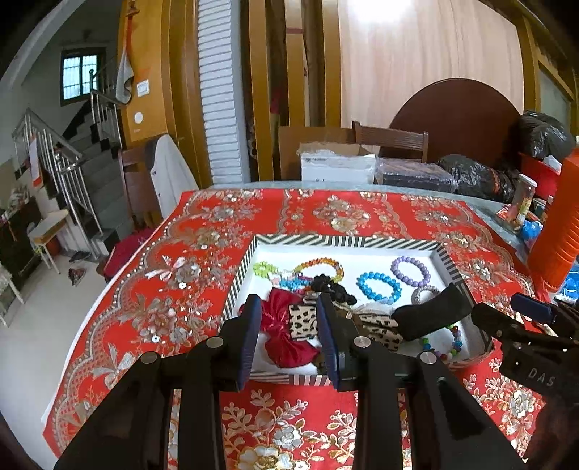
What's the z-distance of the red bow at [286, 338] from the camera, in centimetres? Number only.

22.7

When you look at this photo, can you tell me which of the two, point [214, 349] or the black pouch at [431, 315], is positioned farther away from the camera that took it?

black pouch at [431, 315]

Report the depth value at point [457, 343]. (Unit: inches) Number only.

8.1

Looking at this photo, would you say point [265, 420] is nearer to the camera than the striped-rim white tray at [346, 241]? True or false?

True

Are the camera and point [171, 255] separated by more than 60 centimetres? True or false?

False

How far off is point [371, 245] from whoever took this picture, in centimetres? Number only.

35.6

